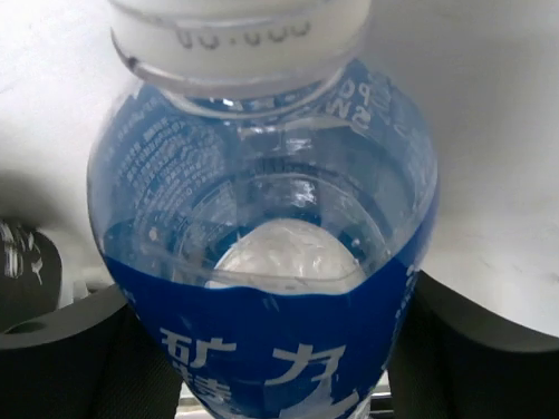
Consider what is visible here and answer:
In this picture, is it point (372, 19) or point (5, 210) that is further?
point (5, 210)

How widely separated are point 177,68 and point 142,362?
6.5 cm

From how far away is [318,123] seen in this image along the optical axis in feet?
0.331

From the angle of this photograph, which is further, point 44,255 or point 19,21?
point 44,255

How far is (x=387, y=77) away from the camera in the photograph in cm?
10.5

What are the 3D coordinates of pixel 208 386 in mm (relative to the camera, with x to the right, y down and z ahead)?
(-14, 34, 87)

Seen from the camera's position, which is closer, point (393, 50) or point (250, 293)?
point (250, 293)

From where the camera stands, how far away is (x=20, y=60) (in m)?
0.112

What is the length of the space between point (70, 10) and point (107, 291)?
0.064 metres

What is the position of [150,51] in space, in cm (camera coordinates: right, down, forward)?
(-2.8, -3.5, 9.7)

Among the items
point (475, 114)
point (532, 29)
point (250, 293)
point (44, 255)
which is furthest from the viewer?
point (44, 255)

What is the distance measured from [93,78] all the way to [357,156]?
71 mm

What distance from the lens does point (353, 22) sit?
0.093 metres

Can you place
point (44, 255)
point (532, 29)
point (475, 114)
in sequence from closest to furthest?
point (532, 29) < point (475, 114) < point (44, 255)

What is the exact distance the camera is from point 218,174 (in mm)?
93

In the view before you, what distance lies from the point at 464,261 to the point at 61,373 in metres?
0.150

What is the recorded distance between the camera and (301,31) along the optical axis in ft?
0.295

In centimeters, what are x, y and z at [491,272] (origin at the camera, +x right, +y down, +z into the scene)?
(8.9, 2.6, 17.8)

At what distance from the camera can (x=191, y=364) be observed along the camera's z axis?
0.083 metres

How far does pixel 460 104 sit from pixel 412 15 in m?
0.030

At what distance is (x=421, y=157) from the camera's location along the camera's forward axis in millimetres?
122

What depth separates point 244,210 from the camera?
87 mm
